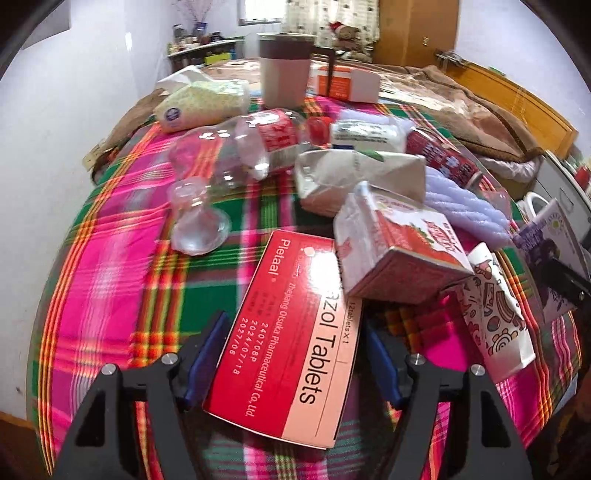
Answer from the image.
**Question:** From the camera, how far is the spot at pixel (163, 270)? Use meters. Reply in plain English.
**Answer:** Maybe 0.138 m.

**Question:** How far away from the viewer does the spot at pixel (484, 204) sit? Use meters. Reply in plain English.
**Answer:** It's 0.142 m away.

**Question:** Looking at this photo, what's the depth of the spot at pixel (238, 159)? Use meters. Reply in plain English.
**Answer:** Approximately 0.154 m.

